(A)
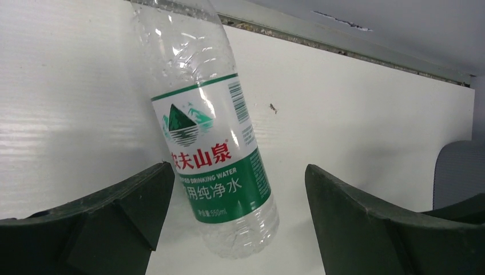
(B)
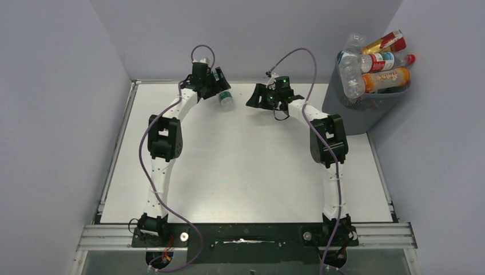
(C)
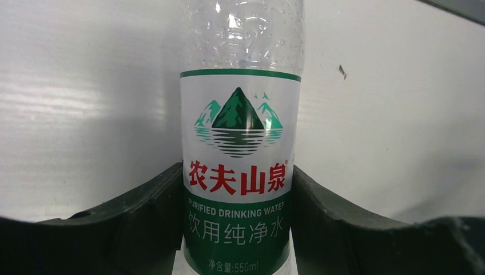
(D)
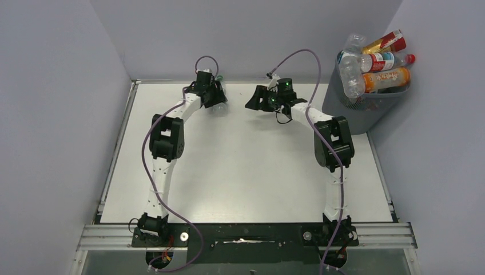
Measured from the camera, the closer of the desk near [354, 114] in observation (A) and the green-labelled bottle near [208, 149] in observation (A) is the green-labelled bottle.
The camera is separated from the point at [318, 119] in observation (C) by 19.3 centimetres.
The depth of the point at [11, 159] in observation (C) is 12.0 centimetres.
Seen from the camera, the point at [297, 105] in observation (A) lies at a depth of 27.2 centimetres.
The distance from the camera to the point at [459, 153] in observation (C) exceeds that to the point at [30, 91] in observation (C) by 16.9 centimetres.
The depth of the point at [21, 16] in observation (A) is 15.0 centimetres.
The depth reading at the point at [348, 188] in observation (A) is 10.1 centimetres.
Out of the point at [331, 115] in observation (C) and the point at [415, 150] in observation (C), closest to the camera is the point at [331, 115] in observation (C).
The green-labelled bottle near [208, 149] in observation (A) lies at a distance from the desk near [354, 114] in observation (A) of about 24.2 centimetres.
